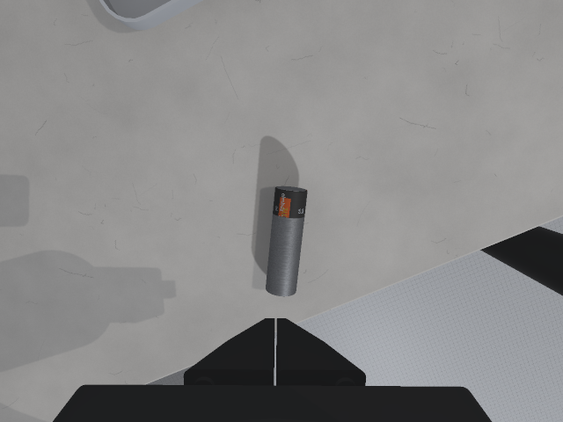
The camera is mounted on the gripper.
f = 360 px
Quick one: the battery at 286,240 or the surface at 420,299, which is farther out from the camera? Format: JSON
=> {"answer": "surface at 420,299"}
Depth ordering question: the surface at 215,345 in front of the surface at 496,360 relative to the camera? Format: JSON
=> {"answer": true}
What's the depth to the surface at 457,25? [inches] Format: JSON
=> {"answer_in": 8.6}
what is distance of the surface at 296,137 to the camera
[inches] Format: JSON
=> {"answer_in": 9.2}
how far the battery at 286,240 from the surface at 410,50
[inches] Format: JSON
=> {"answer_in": 5.6}
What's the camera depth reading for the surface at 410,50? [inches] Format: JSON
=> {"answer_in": 8.8}
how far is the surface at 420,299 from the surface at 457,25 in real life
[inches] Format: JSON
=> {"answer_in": 34.0}
